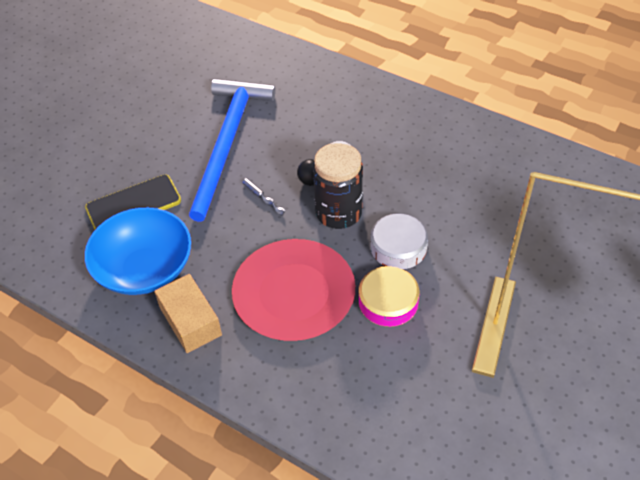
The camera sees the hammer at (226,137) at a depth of one hundred thirty-seven centimetres.
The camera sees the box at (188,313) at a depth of one hundred thirteen centimetres.
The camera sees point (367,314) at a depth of one hundred fifteen centimetres.
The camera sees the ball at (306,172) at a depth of one hundred twenty-nine centimetres.
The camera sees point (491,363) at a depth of one hundred ten centimetres.
